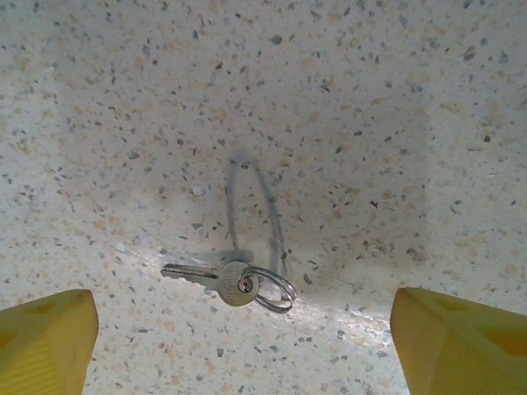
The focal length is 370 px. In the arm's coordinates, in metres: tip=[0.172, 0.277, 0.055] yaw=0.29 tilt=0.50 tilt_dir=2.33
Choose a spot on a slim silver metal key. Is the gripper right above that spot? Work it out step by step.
Slim silver metal key: at (222, 278)
Where the gripper would land: (272, 262)
Gap right in the image ~ -0.018 m
Gap up in the image ~ -0.006 m
Image right, in the arm's axes = (cos(yaw), sin(yaw)) = (cos(0.29), sin(0.29)) = (0.958, 0.286)
Image up, in the arm's axes = (-sin(yaw), cos(yaw)) = (-0.286, 0.958)
Move = gap right * image right + gap up * image up = -0.018 * (0.958, 0.286) + (-0.006) * (-0.286, 0.958) = (-0.016, -0.011) m
New position = tip + move = (0.172, 0.277) + (-0.016, -0.011) = (0.156, 0.266) m
Distance to move = sqrt((-0.016)**2 + (-0.011)**2) = 0.019 m
Lined up (within 0.02 m)? 0.019 < 0.02, so yes
